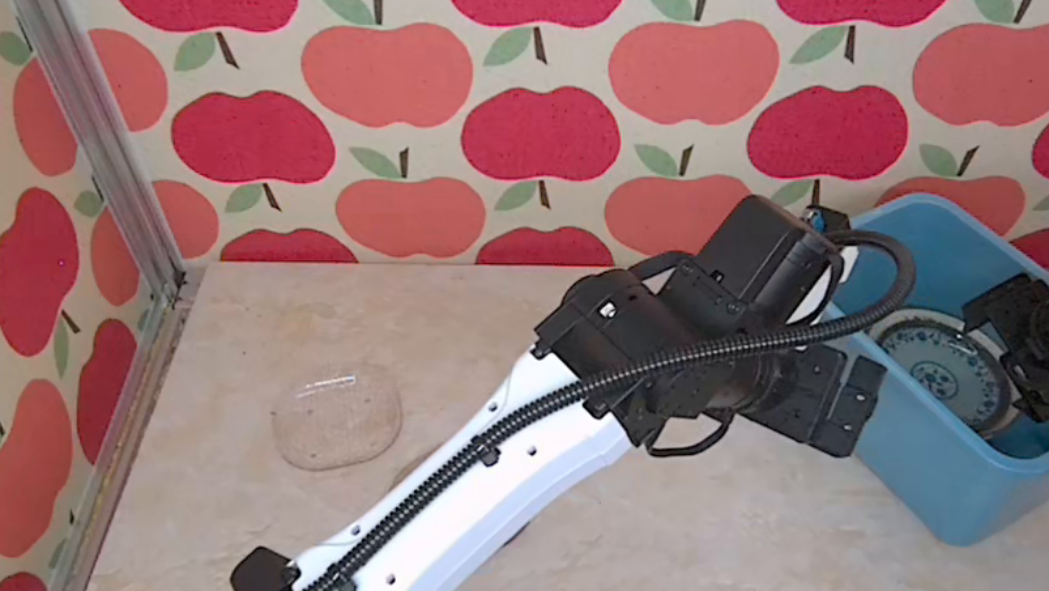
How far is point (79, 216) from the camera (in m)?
1.078
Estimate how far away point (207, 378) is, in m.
1.130
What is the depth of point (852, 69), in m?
1.063
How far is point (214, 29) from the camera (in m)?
1.011
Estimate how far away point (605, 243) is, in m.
1.246
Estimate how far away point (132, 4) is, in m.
0.994
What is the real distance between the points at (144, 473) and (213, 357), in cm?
18.0
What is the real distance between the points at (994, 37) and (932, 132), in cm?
12.9
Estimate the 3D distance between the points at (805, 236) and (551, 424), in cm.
17.4
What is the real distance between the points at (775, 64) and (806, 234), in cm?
61.4
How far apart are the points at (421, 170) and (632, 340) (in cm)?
73.4
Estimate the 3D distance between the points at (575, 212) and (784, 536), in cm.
47.5
